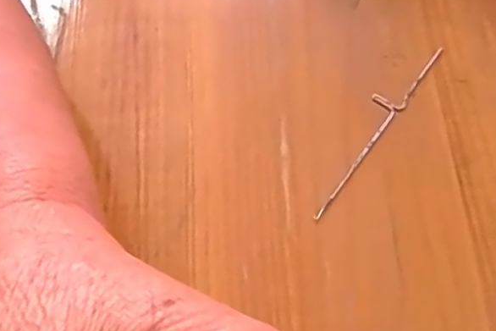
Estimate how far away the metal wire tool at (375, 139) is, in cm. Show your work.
Opposite edges: (442, 48), (313, 216)
Real size across the view ≈ 10.5 cm
Size in the image = sqrt((442 - 313)^2 + (216 - 48)^2) = 212 px
Focal length ≈ 620 px
Distance = focal length * real size / size in the image = 620 * 10.5 / 212 = 30.7 cm
